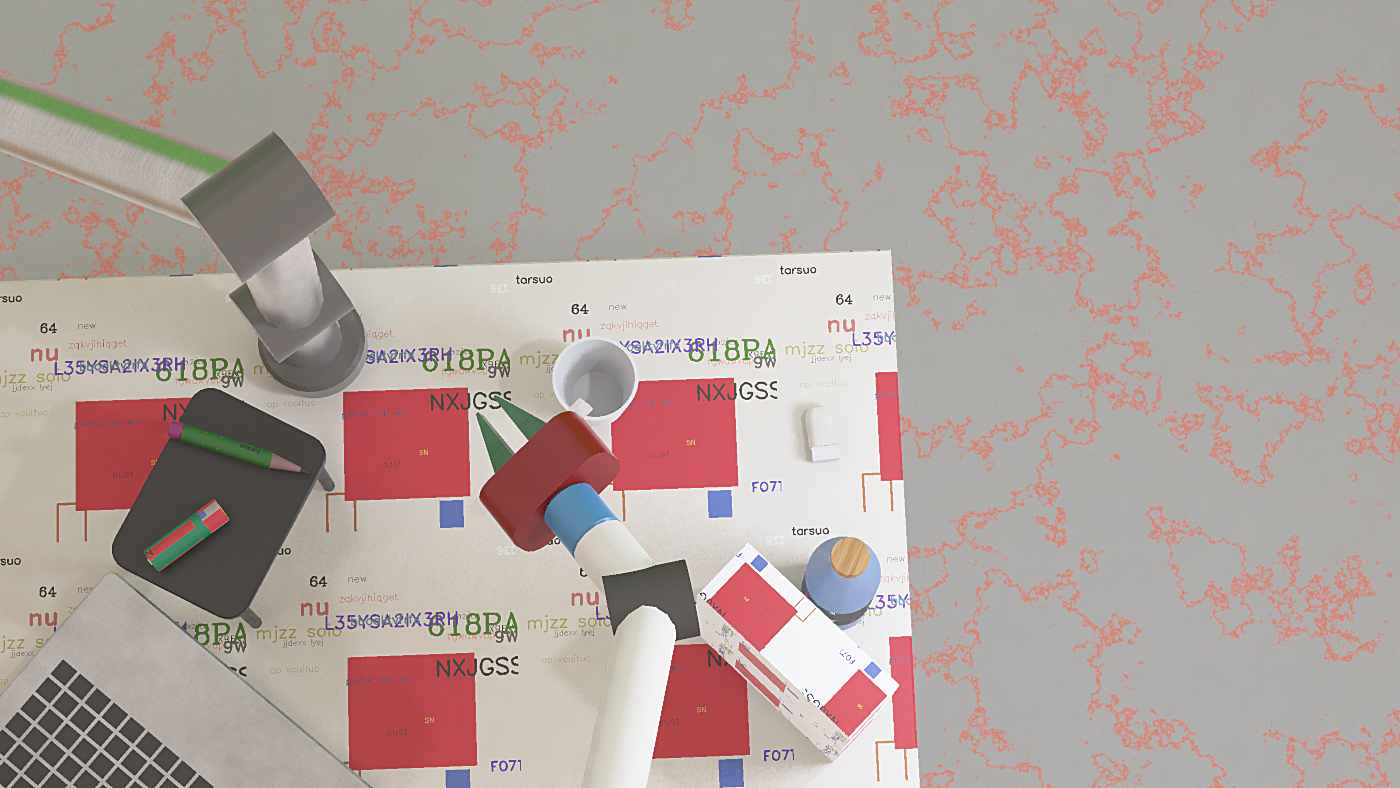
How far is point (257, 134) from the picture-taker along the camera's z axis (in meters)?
3.395

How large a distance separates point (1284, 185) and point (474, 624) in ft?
4.077

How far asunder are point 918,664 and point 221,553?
1.045 metres

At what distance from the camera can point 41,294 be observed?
8.657 feet

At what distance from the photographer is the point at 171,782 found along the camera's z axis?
8.343 feet

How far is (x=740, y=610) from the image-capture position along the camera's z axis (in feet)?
7.752

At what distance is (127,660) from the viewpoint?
8.412 ft

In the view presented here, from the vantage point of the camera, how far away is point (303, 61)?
341.2 centimetres

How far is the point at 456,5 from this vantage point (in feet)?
11.244

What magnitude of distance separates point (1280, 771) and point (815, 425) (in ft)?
3.026

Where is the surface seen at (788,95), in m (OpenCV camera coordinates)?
(0.099, -0.333, 3.410)

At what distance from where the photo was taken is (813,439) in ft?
8.541

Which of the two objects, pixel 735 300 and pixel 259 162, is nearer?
pixel 259 162

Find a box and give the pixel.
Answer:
(791, 652)

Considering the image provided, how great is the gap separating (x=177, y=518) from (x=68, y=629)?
18.0cm

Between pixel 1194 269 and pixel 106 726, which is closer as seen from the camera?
pixel 106 726

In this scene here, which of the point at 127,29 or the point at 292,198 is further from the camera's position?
the point at 127,29

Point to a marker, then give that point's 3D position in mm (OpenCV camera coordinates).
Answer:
(230, 447), at (-378, 43, 2462)

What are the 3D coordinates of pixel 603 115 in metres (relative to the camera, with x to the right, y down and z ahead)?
(-0.108, -0.310, 3.403)
